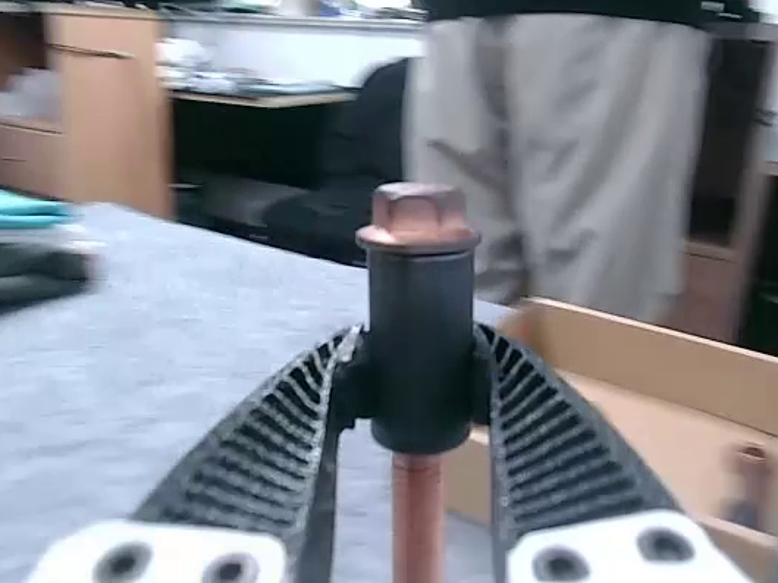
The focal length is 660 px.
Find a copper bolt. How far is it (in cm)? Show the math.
Position in the image: (417, 473)
Edges: (394, 518), (444, 518)
Size in pixels = 444 - 394 = 50 px
True size ≈ 1.0 cm
Depth = focal length · true size / size in pixels = 660 · 1.0 / 50 = 13.2 cm
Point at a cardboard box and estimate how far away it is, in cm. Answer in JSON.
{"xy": [687, 398], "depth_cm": 36.2}
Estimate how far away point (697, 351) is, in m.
0.359
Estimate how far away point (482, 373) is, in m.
0.122
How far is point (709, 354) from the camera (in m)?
0.356
